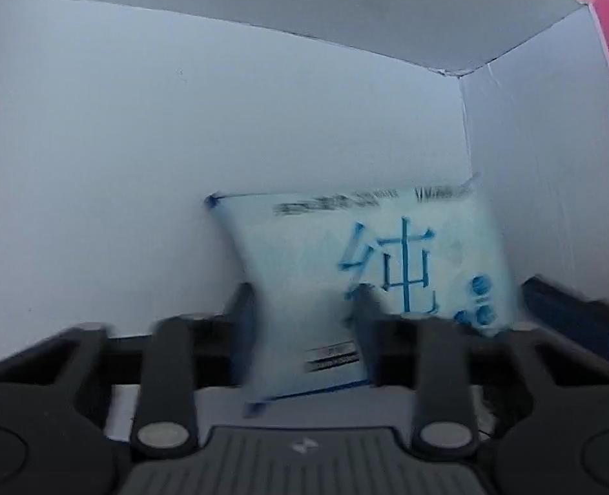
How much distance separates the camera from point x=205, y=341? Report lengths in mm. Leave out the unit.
104

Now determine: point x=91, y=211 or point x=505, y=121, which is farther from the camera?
point x=505, y=121

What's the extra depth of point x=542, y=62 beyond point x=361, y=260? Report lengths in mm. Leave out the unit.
30

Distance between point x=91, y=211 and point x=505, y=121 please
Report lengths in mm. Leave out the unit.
194

